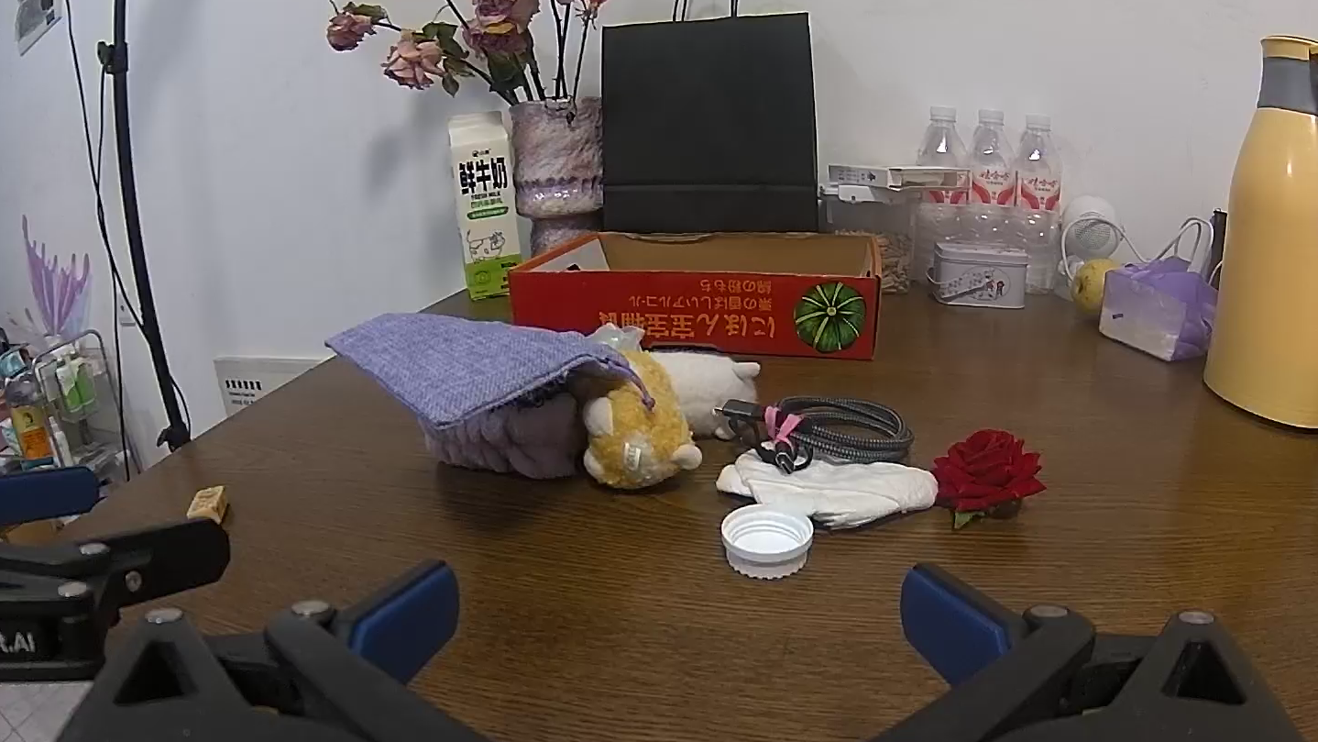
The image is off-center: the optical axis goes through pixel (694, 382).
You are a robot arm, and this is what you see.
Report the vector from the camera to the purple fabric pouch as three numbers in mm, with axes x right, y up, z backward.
(-94, 18, -290)
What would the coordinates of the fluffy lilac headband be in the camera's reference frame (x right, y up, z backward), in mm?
(-96, -22, -374)
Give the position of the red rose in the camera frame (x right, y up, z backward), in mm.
(154, -29, -316)
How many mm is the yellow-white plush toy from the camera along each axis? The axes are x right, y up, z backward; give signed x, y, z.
(-23, -13, -344)
